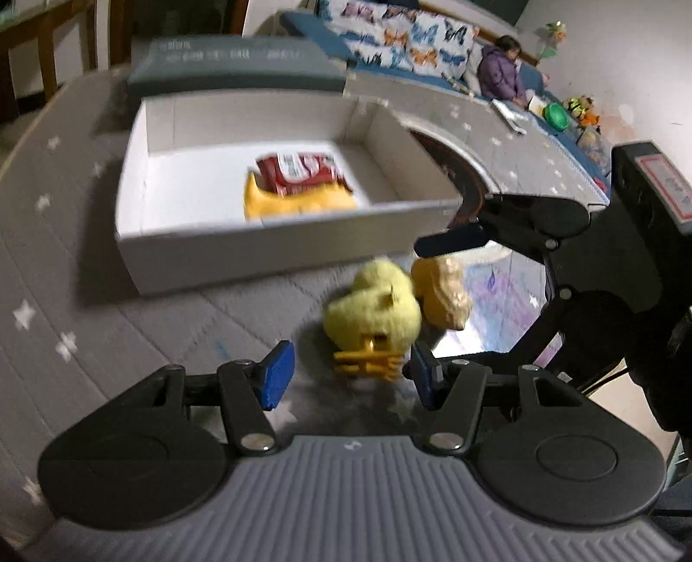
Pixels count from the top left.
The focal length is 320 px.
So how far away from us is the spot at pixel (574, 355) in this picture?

0.122 m

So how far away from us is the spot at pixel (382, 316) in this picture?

0.186 m

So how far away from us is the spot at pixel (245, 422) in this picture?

0.067 m

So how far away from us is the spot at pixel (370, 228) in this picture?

0.234 m

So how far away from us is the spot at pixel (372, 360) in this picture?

0.186 m

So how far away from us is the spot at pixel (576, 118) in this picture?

2.032 m

